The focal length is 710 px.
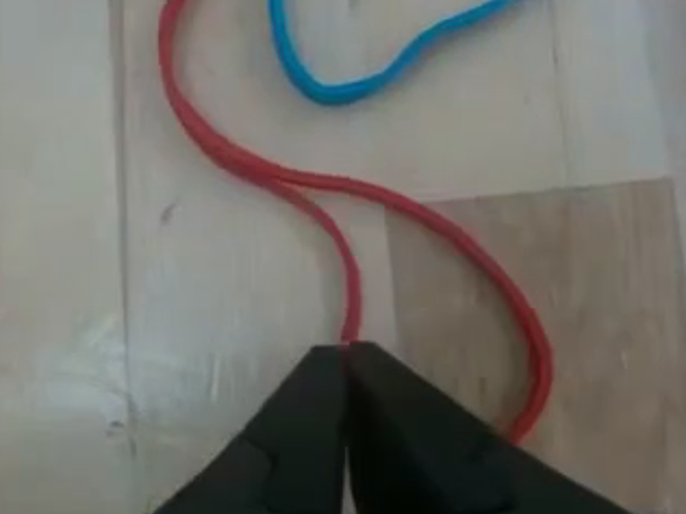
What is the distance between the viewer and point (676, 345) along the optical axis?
10.6cm

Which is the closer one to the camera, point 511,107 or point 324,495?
point 324,495

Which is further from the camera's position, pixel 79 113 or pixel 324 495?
pixel 79 113

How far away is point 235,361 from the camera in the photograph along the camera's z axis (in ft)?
0.346

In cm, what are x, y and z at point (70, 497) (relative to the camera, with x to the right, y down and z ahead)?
(-4.2, 3.7, 10.4)

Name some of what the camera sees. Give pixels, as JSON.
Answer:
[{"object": "red band", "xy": [335, 226]}]

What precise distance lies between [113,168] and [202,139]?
1.5 cm

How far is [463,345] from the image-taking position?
106mm

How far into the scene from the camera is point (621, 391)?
10.5 cm

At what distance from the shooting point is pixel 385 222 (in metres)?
0.108

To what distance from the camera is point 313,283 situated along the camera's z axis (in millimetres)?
107

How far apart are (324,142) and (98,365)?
49 mm

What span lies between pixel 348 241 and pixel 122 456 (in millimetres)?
48

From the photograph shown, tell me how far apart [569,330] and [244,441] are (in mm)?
56

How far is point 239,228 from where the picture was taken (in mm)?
108

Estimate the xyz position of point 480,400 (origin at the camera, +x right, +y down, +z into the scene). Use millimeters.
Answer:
(20, 21, 105)

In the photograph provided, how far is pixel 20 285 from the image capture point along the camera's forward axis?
0.108m

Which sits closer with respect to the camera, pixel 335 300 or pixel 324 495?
pixel 324 495
